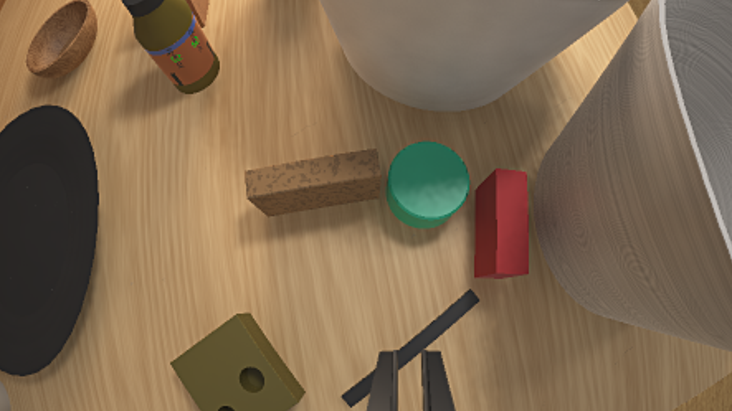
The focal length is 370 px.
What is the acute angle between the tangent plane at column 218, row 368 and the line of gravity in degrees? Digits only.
90
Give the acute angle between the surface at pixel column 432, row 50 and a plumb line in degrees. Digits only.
11
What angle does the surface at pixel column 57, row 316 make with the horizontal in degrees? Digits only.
20
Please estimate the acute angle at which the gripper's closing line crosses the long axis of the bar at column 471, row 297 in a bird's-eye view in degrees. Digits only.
39
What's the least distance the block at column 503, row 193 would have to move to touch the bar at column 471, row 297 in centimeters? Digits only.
1
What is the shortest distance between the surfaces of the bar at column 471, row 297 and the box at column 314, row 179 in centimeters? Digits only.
9
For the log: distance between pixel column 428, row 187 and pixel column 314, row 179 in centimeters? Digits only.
7
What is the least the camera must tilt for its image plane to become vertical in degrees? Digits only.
76
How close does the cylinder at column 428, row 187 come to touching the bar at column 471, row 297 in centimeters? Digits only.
5
